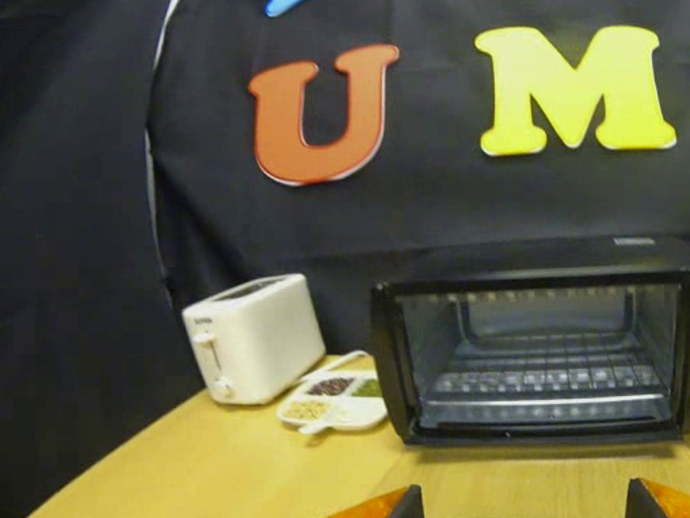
As for point column 641, row 220 and point column 668, row 471, the farther away is point column 641, row 220.
In the real scene, point column 239, row 120 and point column 625, row 422 are separated by 0.85 m, point to point.
The distance from the camera to point column 439, row 82 is 0.67 m.
The Euclidean distance from point column 668, row 471 to point column 641, row 220 measures 0.46 m.
Of the two, point column 239, row 120 and point column 465, row 107, the farther is point column 239, row 120.
Looking through the camera, point column 612, row 429 is about 0.29 m away.
Seen from the camera, point column 625, row 422 lies at a depth of 0.28 m.
